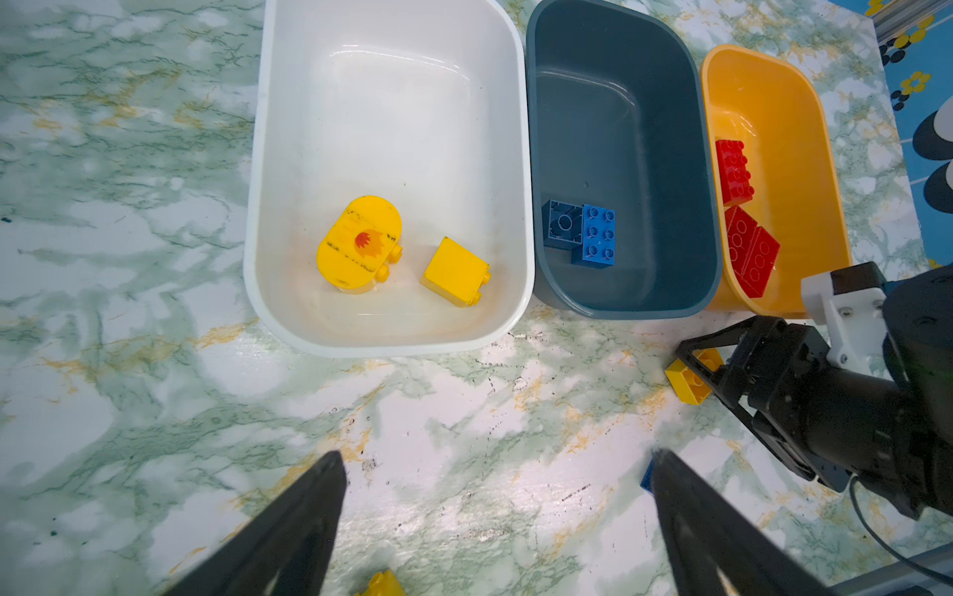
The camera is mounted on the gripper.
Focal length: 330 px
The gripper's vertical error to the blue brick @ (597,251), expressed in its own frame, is 0.8 inches down.
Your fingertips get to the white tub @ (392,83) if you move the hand 3.3 inches to the left, 3.9 inches up and 10.0 inches forward.
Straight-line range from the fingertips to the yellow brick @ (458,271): 6.1 inches.
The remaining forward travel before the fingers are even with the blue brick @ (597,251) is 7.9 inches.
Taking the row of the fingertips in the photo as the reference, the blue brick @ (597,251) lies above it.
